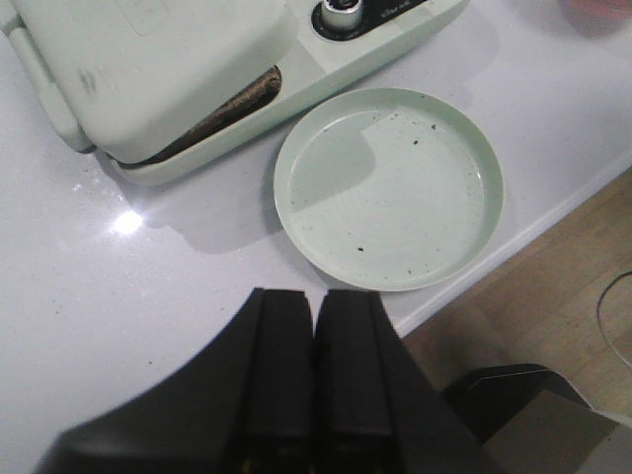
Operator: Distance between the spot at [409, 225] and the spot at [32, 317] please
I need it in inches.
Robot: 11.9 in.
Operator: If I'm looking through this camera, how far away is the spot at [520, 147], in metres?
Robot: 0.423 m.
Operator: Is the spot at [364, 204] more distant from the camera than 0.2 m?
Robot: Yes.
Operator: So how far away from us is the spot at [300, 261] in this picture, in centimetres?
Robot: 38.7 cm.
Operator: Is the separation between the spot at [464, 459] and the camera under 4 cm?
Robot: No.
